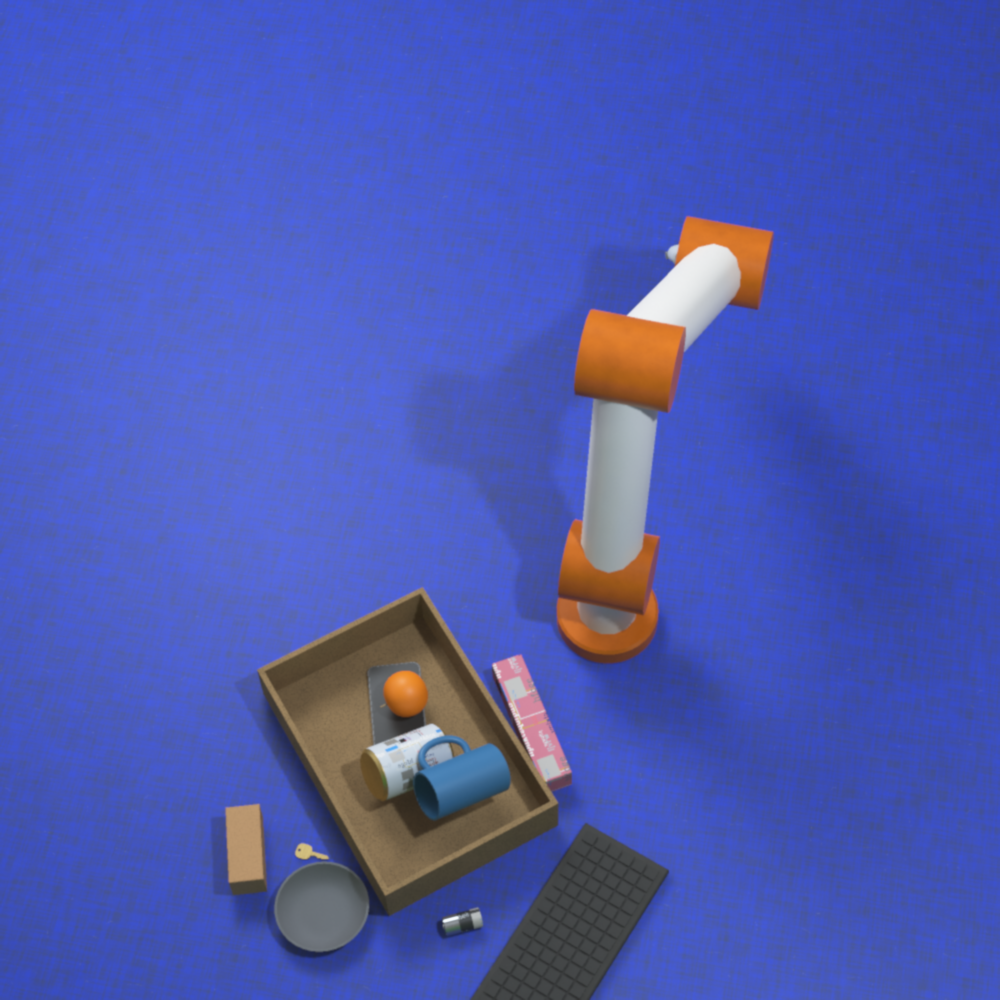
Give the 3D distance separating the mug located at x=459, y=778 and the battery located at x=462, y=921.
about 0.19 m

Depth to the key located at x=308, y=853, please.
about 2.95 m

How long would a straight line from the point at x=612, y=358 to the bowl located at x=321, y=906 be?
about 0.84 m

How far is the point at x=551, y=780 away from the key located at x=308, y=853?
about 0.34 m

What's the camera depth reading for the battery located at x=462, y=921?
about 2.87 m

camera to the mug located at x=459, y=778 distance pls
about 2.88 m

